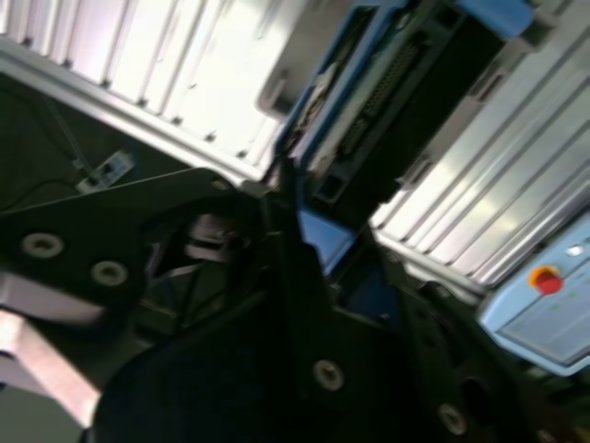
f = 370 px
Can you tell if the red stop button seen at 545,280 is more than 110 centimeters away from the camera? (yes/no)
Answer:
No
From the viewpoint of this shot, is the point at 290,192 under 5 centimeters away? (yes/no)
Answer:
No
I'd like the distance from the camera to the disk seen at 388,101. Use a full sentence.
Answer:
Measured from the camera, the disk seen at 388,101 is 10.2 centimeters away.
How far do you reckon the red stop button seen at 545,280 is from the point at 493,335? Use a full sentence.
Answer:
The vector from the red stop button seen at 545,280 to the point at 493,335 has a length of 12.1 centimeters.
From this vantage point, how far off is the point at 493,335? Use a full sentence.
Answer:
The z-distance from the camera to the point at 493,335 is 53.0 centimeters.
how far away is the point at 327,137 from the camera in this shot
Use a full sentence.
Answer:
The distance between the lens and the point at 327,137 is 12.4 centimeters.
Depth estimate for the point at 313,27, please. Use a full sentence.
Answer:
The point at 313,27 sits 34.9 centimeters from the camera.
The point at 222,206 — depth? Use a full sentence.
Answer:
The range from the camera to the point at 222,206 is 10.4 centimeters.
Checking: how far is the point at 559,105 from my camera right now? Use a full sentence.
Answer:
In this image, the depth of the point at 559,105 is roughly 39.3 centimeters.
